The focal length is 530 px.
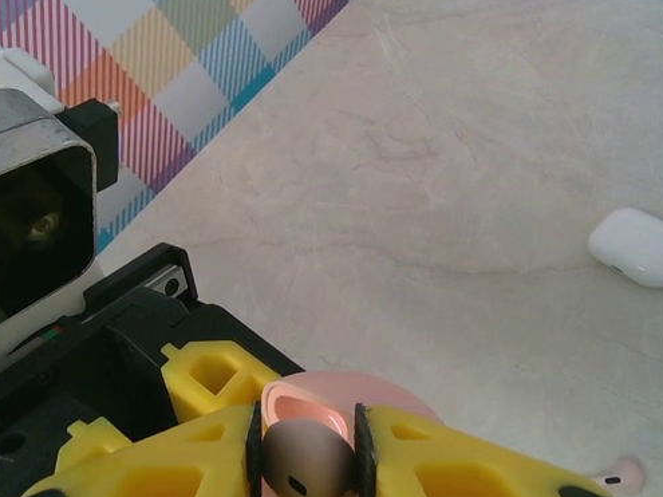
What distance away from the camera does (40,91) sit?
0.388ft

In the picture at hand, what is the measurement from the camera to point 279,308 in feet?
1.603

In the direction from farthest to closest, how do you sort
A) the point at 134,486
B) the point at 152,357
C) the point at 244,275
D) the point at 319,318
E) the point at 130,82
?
the point at 130,82, the point at 244,275, the point at 319,318, the point at 152,357, the point at 134,486

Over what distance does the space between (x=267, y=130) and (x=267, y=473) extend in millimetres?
610

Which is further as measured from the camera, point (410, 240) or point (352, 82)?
point (352, 82)

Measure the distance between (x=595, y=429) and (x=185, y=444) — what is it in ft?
1.049

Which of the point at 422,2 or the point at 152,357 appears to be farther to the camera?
the point at 422,2

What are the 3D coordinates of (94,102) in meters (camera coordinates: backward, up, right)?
(-0.119, 0.034, -0.056)

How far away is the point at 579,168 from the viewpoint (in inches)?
17.11

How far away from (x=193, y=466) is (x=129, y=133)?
706mm

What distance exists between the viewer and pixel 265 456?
91 millimetres

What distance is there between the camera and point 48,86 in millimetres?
125

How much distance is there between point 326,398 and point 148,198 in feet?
2.328

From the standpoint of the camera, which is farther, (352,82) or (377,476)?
(352,82)

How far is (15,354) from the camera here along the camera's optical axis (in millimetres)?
129

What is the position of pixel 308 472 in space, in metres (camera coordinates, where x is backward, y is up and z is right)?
(-0.089, -0.037, -0.004)

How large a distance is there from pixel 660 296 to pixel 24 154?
38.0cm

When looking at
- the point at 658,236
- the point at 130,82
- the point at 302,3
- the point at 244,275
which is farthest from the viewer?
the point at 302,3

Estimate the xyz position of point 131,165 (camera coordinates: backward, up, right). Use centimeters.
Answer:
(-72.0, 11.6, -28.0)

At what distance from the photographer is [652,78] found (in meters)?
0.453

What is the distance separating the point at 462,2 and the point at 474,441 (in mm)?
665

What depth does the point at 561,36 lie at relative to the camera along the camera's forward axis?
1.737 feet

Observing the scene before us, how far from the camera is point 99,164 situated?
123 mm
